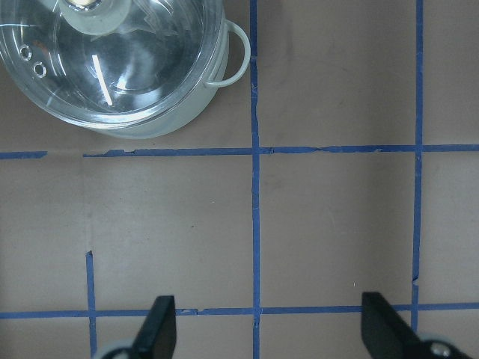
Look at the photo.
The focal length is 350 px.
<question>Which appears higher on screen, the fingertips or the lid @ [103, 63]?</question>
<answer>the lid @ [103, 63]</answer>
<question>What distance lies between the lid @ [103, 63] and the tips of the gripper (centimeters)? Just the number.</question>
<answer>37.3</answer>
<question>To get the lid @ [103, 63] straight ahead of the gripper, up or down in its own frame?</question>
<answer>up</answer>
